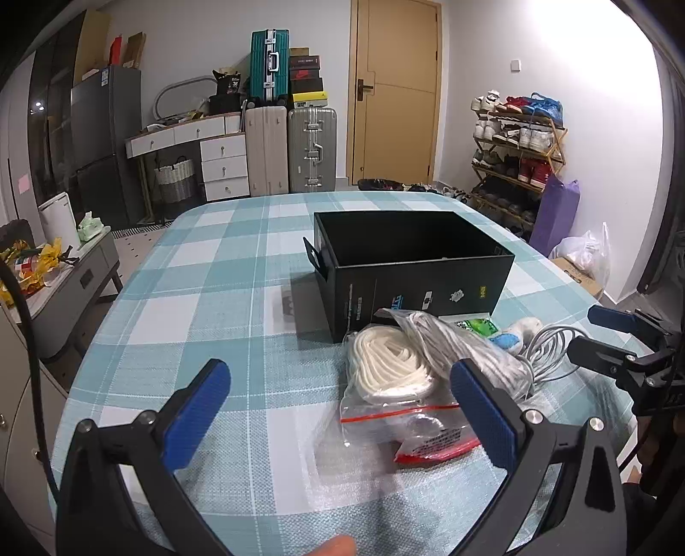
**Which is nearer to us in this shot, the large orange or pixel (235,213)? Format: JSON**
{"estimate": null}

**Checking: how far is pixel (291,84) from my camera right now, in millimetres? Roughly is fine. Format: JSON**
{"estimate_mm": 1510}

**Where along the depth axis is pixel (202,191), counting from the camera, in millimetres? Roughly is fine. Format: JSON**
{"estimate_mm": 1825}

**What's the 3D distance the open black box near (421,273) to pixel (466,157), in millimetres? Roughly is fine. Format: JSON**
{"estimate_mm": 2433}

